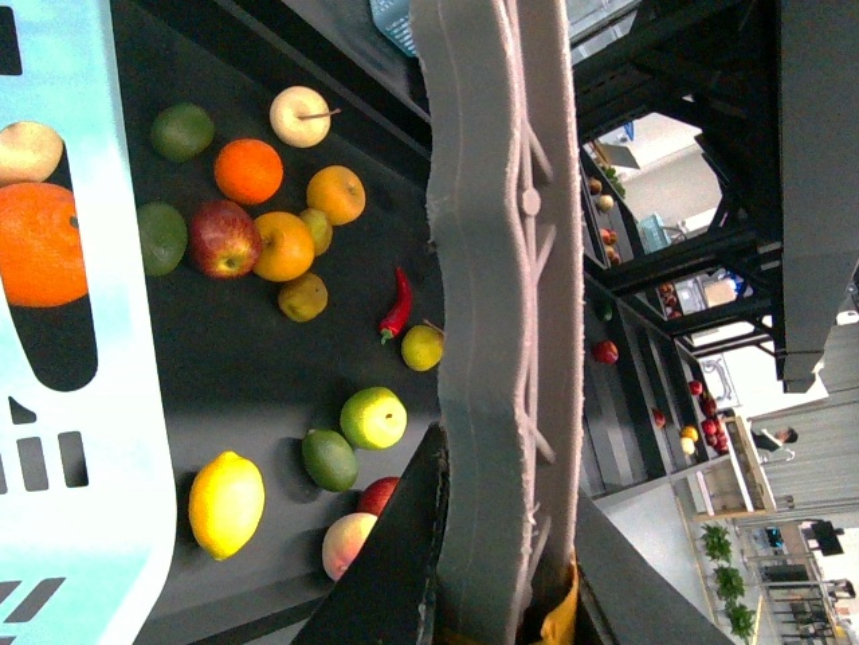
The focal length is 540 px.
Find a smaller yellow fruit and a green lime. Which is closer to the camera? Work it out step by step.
Smaller yellow fruit: pixel (302, 298), depth ≈ 64.2 cm
Green lime: pixel (163, 227), depth ≈ 50.4 cm
Depths: 50.4 < 64.2
Closer: green lime
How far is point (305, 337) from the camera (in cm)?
67.5
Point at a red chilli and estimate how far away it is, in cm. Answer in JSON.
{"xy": [395, 321], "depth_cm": 80.7}
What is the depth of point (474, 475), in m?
0.064
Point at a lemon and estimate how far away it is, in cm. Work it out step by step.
Location: (228, 491)
Endpoints: (226, 452), (226, 558)
Span in the image = 558 − 452 = 106 px
Physical span ≈ 9.2 cm
Depth = focal length × physical span ÷ span in the image = 540 × 9.2 ÷ 106 = 46.9 cm
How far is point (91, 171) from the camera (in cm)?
20.3
